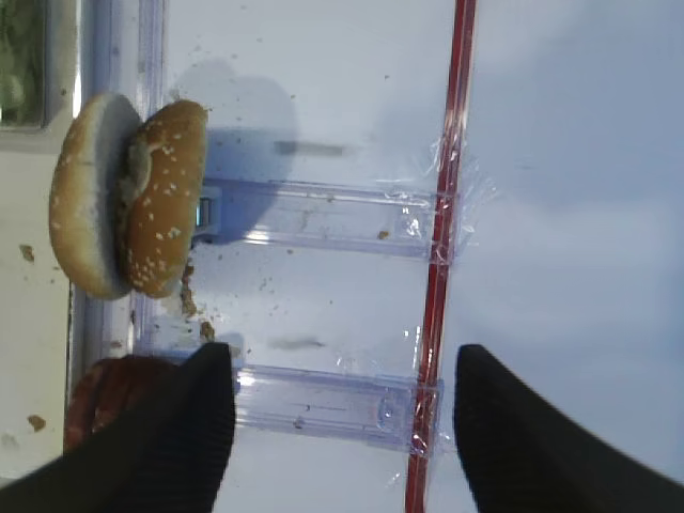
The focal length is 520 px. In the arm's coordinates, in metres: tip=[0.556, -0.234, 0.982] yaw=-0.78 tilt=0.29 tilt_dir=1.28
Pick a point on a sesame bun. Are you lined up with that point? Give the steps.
Sesame bun: at (91, 160)
Going straight down, the gripper lands at: (385, 264)
Gap right in the picture ≈ -0.102 m
Gap up in the picture ≈ 0.052 m
Picture right, in the arm's axes = (cos(yaw), sin(yaw)) = (cos(-0.78), sin(-0.78)) = (0.711, -0.703)
Picture up, in the arm's axes = (-sin(yaw), cos(yaw)) = (0.703, 0.711)
Move = gap right × picture right + gap up × picture up = -0.102 × (0.711, -0.703) + 0.052 × (0.703, 0.711) = (-0.036, 0.109) m
Target = tip + move = (0.556, -0.234) + (-0.036, 0.109) = (0.520, -0.125) m
Length of the move = √((-0.036)² + 0.109²) = 0.115 m
Lined up (within 0.02 m)? 0.115 ≥ 0.02, so no
